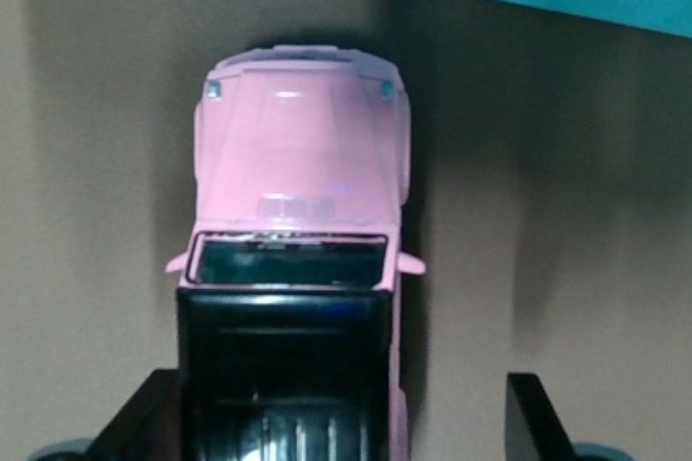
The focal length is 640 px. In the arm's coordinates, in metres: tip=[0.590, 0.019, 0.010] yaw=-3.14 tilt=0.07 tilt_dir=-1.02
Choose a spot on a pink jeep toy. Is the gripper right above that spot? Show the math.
Pink jeep toy: pixel (292, 266)
Spot straight below the gripper: (350, 394)
Gap right in the picture ~ -0.010 m
Gap up in the picture ~ 0.039 m
Picture right, in the arm's axes = (cos(yaw), sin(yaw)) = (cos(-3.14), sin(-3.14)) = (-1.000, -0.002)
Picture up, in the arm's axes = (-sin(yaw), cos(yaw)) = (0.002, -1.000)
Move = gap right * picture right + gap up * picture up = -0.010 * (-1.000, -0.002) + 0.039 * (0.002, -1.000) = (0.010, -0.039) m
Goal = tip + move = (0.590, 0.019) + (0.010, -0.039) = (0.600, -0.020) m
Length of the move = sqrt(0.010**2 + (-0.039)**2) = 0.040 m
Lined up (within 0.02 m)? 0.040 >= 0.02, so no
